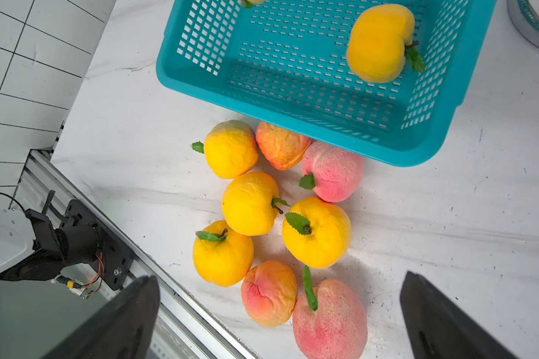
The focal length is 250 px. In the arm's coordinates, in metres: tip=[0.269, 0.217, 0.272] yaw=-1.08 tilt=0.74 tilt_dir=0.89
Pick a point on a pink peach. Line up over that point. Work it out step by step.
Pink peach: at (268, 283)
Going straight down, the gripper lands at: (339, 234)
Error right in the picture ≈ -0.085 m
Error up in the picture ≈ -0.055 m
Picture right, in the arm's axes = (cos(yaw), sin(yaw)) = (cos(-1.08), sin(-1.08)) = (0.471, -0.882)
Picture up, in the arm's axes = (-sin(yaw), cos(yaw)) = (0.882, 0.471)
Move = error right × picture right + error up × picture up = -0.085 × (0.471, -0.882) + (-0.055) × (0.882, 0.471) = (-0.089, 0.049) m
Target = tip + move = (0.269, 0.217) + (-0.089, 0.049) = (0.180, 0.266) m
Distance to move = √((-0.089)² + 0.049²) = 0.102 m
Lined up to begin with (within 0.02 m)? 0.102 ≥ 0.02, so no
